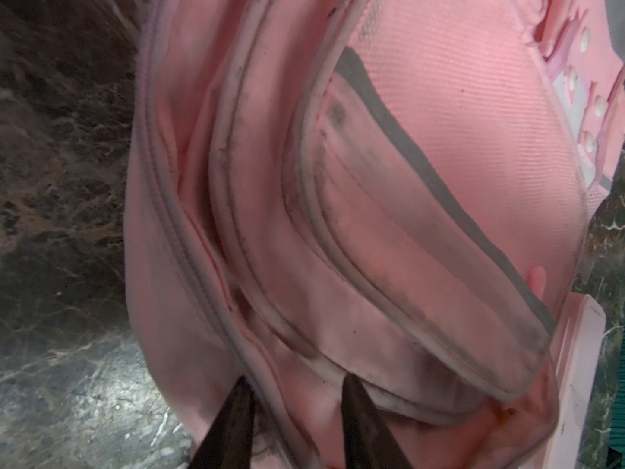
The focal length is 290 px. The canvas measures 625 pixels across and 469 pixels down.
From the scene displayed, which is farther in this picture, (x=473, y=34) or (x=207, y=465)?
(x=473, y=34)

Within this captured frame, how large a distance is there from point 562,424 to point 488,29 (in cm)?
39.1

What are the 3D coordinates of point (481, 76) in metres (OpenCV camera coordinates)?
(0.079, -0.070, 0.140)

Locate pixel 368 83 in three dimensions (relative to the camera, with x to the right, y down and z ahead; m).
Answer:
(0.019, -0.050, 0.102)

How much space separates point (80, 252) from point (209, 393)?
0.076m

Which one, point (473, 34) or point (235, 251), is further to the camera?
point (473, 34)

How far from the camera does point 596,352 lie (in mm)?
381

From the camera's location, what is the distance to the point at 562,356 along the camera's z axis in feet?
1.148

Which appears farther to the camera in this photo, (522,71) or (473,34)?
(522,71)

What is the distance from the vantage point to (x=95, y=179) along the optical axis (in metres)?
0.115

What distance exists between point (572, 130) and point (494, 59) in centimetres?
12.1

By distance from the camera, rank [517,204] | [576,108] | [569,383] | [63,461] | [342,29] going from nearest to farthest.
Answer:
[342,29] → [63,461] → [517,204] → [576,108] → [569,383]

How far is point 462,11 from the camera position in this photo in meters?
0.127

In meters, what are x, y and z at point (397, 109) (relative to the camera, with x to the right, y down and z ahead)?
(0.034, -0.047, 0.118)

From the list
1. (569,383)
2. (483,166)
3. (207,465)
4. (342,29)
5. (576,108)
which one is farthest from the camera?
(569,383)

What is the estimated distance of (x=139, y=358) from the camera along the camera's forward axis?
0.429ft

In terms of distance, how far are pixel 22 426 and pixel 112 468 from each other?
0.135 ft

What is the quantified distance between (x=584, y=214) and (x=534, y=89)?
0.124 metres

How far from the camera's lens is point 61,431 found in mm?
117

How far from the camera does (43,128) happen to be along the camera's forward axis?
104 millimetres

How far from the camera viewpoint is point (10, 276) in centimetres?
10.4

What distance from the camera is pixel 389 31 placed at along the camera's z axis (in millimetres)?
107

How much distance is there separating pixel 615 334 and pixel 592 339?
0.778 feet
